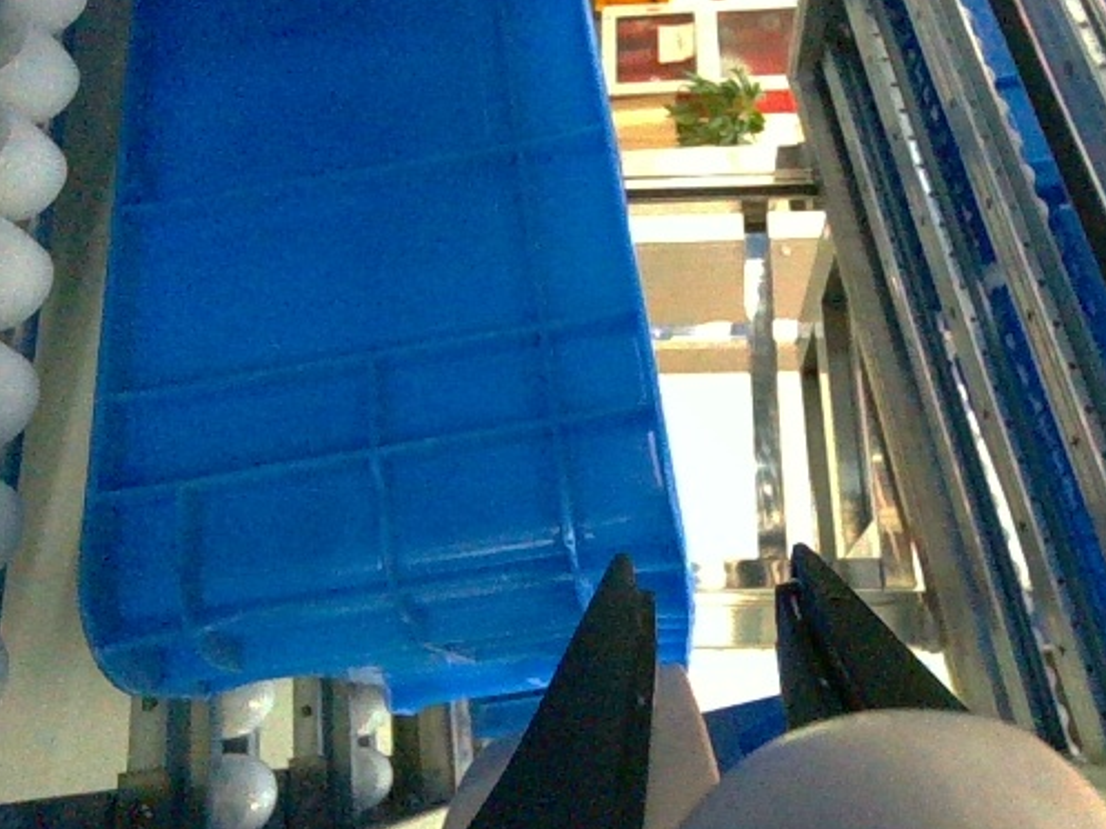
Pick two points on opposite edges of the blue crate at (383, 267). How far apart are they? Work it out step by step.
Real size ≈ 15.1 cm
Opposite edges: (109, 267), (634, 267)
Size in the image = 634 - 109 = 525 px
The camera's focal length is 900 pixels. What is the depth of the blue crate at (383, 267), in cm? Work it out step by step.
Depth = focal length · real size / size in the image = 900 · 15.1 / 525 = 25.9 cm
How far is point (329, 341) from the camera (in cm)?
24.8
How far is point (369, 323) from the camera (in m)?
0.25
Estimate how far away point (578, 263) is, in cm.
25.3
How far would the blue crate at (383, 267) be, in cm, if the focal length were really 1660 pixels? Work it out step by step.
Depth = focal length · real size / size in the image = 1660 · 15.1 / 525 = 47.7 cm
